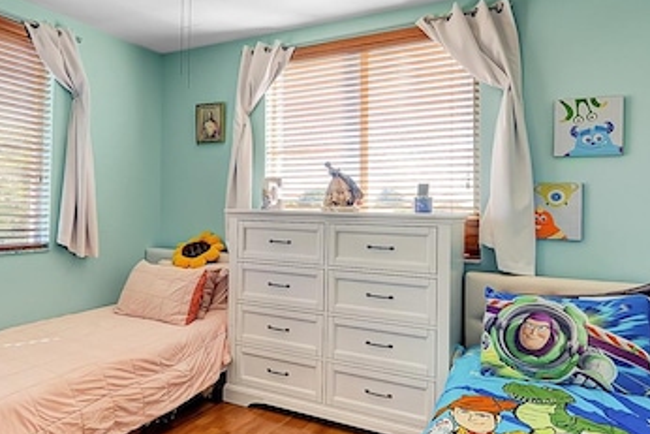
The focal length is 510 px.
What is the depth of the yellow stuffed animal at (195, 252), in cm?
368.6
